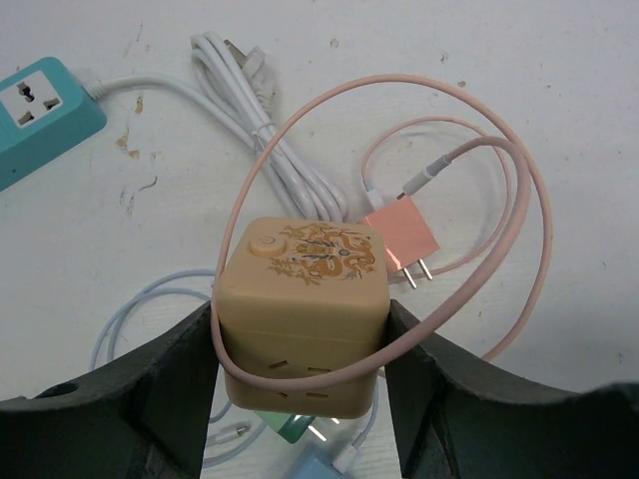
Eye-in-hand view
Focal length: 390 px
Query: What depth would a depth sensor at the camera report for the smooth beige plastic cube socket seen at <305, 289>?
A. 24.6 centimeters B. 5.6 centimeters C. 2.7 centimeters D. 11.7 centimeters
Result: D. 11.7 centimeters
Query: Tell me the distance from the camera to the spot at pixel <300, 236>.
A. 52.9 centimeters B. 14.5 centimeters C. 7.6 centimeters D. 27.7 centimeters
Result: B. 14.5 centimeters
Query: What's the distance between the smooth beige plastic cube socket seen at <305, 289> and the spot at pixel <87, 248>?
A. 22.7 centimeters B. 110.0 centimeters C. 38.4 centimeters D. 65.0 centimeters
Result: A. 22.7 centimeters
